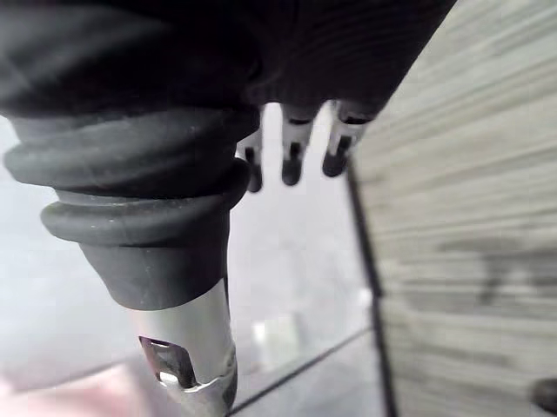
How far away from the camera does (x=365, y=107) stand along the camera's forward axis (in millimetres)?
104

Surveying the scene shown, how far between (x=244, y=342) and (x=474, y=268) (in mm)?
485

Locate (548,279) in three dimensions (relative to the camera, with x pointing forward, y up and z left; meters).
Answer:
(0.454, -0.107, -0.490)

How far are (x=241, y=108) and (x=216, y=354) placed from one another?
0.292 feet

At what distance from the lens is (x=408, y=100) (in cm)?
60.8

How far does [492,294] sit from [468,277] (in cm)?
4.8

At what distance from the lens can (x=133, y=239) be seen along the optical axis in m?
0.063

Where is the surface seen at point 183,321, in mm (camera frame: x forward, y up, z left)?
(85, -33, 28)

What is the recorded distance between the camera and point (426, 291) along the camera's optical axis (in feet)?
2.027

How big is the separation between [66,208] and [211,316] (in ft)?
0.180

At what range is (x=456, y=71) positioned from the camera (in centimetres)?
53.3

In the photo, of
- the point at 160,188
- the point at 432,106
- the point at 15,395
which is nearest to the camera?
the point at 160,188

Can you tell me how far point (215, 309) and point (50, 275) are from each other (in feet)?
1.052

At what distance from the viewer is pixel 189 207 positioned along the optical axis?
2.59 inches

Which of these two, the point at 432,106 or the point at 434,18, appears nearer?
the point at 434,18

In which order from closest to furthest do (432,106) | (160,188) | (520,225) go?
1. (160,188)
2. (520,225)
3. (432,106)

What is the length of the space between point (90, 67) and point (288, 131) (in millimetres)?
104

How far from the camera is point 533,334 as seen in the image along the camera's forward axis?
0.475m

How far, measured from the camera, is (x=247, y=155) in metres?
0.138

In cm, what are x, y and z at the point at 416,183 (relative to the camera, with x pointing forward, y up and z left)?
(61.3, 8.2, -33.9)

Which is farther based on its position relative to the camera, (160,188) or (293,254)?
(293,254)

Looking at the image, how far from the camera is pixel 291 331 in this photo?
0.511m

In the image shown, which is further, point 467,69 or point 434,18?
point 467,69
